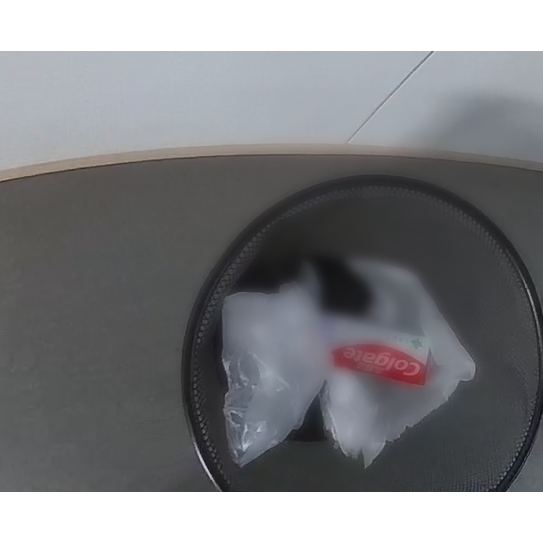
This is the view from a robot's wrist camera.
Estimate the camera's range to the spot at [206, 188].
I'd say 53.2 cm.
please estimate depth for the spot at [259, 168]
About 53.7 cm.
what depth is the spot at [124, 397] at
That's 51.5 cm.
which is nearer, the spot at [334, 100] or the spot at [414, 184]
The spot at [414, 184] is closest.
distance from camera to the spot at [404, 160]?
Looks like 54.6 cm.
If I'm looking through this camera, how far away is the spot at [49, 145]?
Maybe 42.7 cm.
